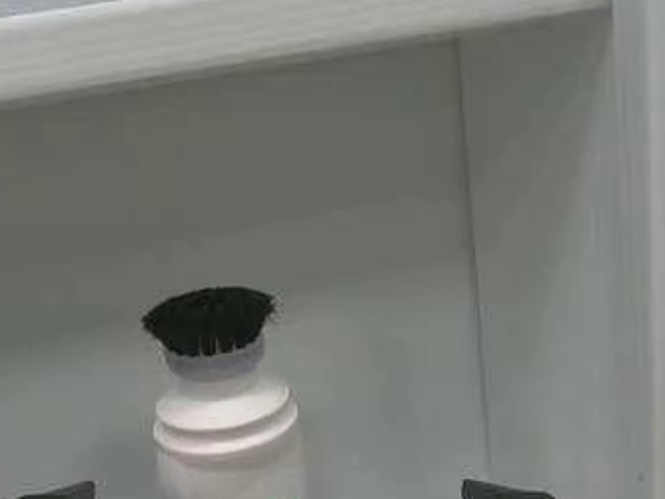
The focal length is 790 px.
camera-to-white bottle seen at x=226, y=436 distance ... 20.2 centimetres
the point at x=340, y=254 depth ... 30.2 centimetres
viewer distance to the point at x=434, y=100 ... 30.4 centimetres
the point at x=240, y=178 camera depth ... 28.7 centimetres
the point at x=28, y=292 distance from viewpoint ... 27.0 centimetres
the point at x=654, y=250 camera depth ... 20.3 centimetres
